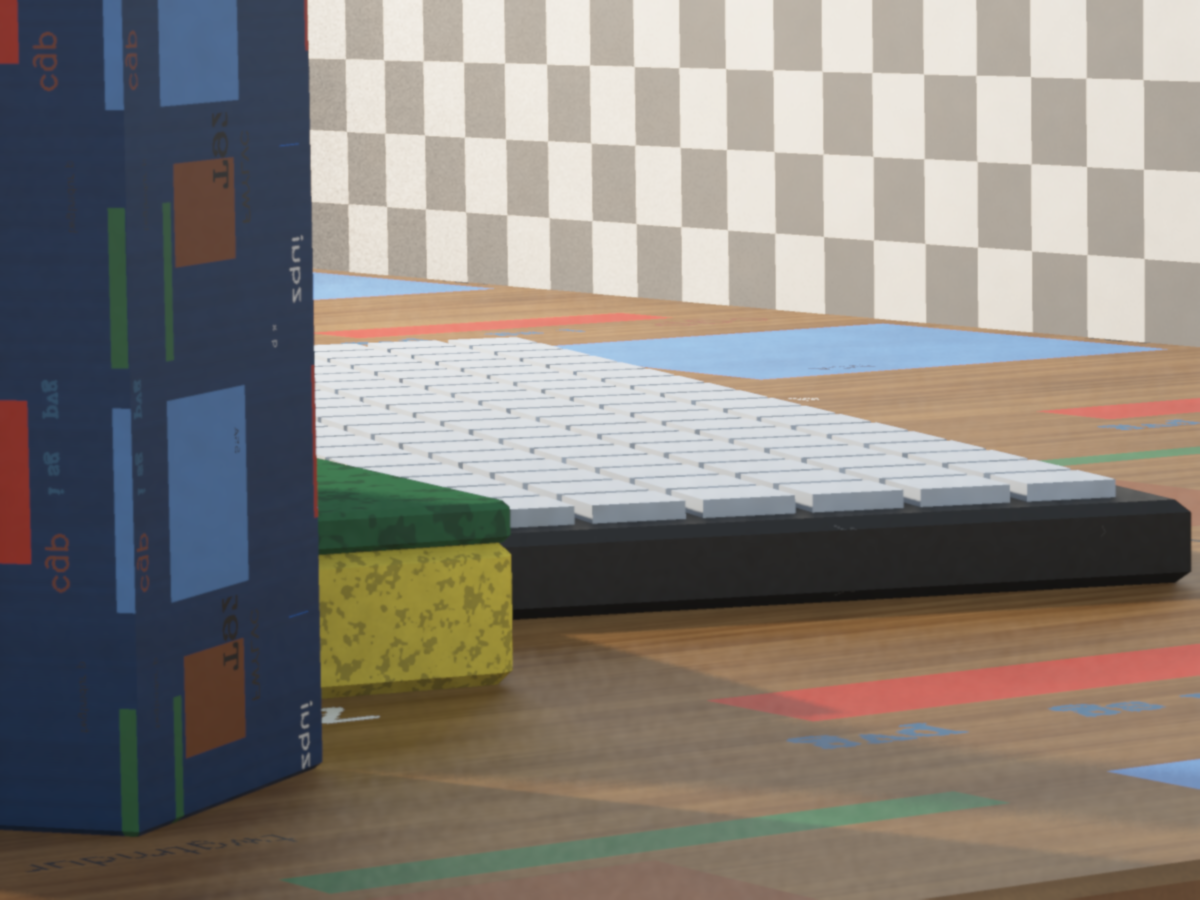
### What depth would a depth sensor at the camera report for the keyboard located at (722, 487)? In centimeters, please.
88.9 centimeters

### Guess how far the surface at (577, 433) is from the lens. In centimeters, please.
98.2 centimeters

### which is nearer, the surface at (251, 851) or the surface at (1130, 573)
the surface at (251, 851)

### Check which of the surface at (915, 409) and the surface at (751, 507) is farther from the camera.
the surface at (915, 409)

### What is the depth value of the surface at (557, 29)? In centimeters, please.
160.0 centimeters

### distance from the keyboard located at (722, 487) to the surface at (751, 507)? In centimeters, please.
1.9 centimeters

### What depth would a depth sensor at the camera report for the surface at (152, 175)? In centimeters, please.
65.1 centimeters

